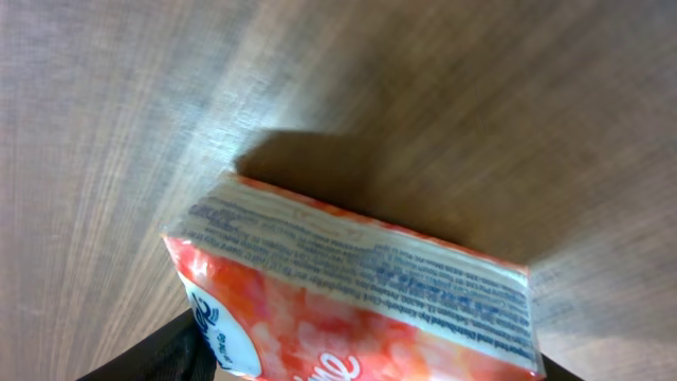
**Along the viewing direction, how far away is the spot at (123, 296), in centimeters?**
Around 14.9cm.

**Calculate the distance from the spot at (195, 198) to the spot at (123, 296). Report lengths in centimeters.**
Around 8.1cm.

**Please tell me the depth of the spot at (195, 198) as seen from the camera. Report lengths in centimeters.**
Around 10.3cm.

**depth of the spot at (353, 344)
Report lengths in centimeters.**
Around 6.4cm.

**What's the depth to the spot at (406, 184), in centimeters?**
Around 8.1cm.

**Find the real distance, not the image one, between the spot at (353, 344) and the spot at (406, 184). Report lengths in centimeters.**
Around 3.7cm.

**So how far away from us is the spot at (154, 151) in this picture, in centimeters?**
Around 9.8cm.

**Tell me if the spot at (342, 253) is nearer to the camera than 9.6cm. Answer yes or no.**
Yes.

